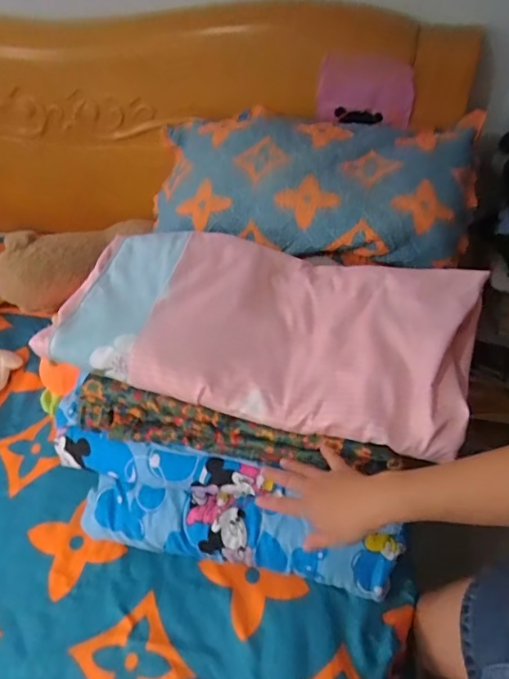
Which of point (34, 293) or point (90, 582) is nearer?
point (90, 582)

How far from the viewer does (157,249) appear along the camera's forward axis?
2.680 feet

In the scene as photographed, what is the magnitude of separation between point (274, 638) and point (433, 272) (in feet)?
1.951

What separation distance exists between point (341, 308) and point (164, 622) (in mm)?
562

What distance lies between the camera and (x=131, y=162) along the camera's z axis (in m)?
1.262

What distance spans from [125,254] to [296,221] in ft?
1.007

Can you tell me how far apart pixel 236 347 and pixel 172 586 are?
0.421 m

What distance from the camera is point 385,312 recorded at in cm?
70.0

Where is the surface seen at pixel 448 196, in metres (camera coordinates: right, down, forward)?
(0.374, -0.276, 0.943)

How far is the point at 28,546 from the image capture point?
85.1 cm

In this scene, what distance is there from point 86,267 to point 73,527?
21.48 inches

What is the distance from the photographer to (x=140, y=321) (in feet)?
2.295

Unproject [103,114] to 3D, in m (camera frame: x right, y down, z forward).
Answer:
(-0.350, -0.522, 1.130)

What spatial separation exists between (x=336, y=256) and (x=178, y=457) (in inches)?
17.33

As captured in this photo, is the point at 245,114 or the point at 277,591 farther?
the point at 245,114

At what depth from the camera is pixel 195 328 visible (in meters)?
0.692

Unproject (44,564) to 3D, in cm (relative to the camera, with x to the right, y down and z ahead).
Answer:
(-35.7, 38.3, 83.1)

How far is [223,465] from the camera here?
0.700 metres

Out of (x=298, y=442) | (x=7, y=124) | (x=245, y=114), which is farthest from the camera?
(x=7, y=124)

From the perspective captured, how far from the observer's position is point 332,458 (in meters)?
0.595

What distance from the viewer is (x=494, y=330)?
1.153 m

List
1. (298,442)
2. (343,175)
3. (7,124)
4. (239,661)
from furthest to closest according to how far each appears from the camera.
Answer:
(7,124) → (343,175) → (239,661) → (298,442)
